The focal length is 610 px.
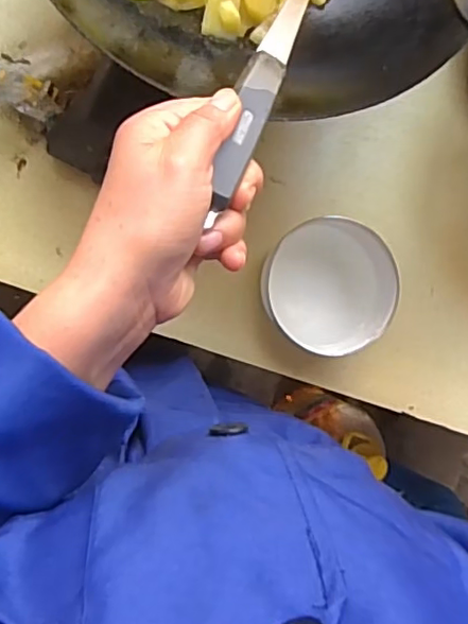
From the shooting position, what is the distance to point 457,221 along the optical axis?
0.749 metres

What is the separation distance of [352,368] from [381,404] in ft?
0.172

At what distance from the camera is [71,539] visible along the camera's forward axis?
0.260m

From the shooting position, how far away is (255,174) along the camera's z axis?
1.062 ft

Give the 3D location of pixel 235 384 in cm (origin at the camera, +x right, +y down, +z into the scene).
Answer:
(-1.0, 14.7, 139.8)

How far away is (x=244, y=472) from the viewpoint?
11.32 inches

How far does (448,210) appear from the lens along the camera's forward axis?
74.7cm

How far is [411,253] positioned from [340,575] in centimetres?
55.7

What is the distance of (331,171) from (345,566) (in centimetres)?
52.8

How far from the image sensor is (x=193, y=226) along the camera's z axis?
0.278m

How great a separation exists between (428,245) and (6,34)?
53.0 centimetres

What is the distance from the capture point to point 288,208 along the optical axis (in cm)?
69.9

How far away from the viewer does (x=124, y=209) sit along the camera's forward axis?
0.271 m

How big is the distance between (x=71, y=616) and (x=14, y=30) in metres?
0.572

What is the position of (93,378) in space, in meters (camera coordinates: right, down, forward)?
(-0.069, 0.030, 0.293)

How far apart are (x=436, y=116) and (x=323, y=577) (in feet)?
2.016

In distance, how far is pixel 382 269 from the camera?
0.699 m

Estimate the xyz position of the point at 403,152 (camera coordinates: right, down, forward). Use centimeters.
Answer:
(18.9, -18.9, 72.3)
